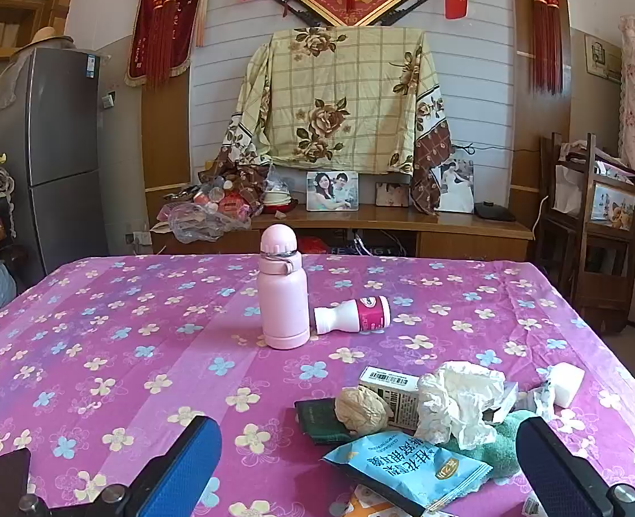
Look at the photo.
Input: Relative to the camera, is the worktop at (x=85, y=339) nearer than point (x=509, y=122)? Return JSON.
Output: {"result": true}
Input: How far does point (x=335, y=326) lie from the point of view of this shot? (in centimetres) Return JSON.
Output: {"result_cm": 50.0}
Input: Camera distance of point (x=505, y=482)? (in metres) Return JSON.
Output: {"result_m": 0.229}
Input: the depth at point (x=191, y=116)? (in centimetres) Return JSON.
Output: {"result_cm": 176.2}
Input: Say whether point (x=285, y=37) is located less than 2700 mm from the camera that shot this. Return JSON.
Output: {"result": true}
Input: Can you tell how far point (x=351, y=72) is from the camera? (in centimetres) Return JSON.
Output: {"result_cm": 149.1}
